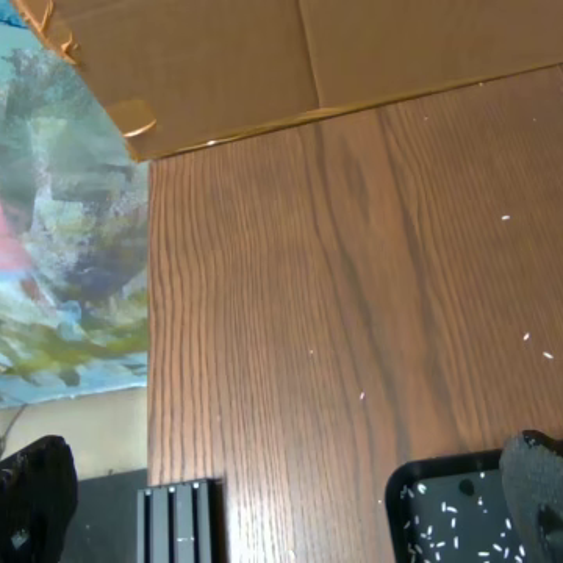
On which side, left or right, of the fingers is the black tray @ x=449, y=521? Right.
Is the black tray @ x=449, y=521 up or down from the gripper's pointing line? Down.
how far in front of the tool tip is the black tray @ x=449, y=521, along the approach 18.2 centimetres.
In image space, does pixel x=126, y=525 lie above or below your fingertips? Below.
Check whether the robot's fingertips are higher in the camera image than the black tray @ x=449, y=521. Yes.
